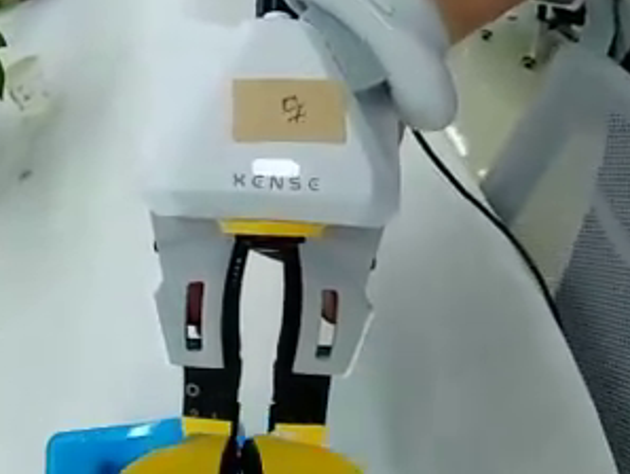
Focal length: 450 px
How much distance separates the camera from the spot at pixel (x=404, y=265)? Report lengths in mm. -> Somewhere near 350 millimeters.
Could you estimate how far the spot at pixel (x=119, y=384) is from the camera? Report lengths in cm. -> Roughly 29.4 centimeters.
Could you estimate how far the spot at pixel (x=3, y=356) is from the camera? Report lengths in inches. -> Around 12.1 inches.
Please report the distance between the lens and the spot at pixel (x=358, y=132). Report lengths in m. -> Close to 0.099 meters.
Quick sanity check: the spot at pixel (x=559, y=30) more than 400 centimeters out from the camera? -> Nope
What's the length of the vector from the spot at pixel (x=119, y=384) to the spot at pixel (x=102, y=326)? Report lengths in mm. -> ~57 millimeters
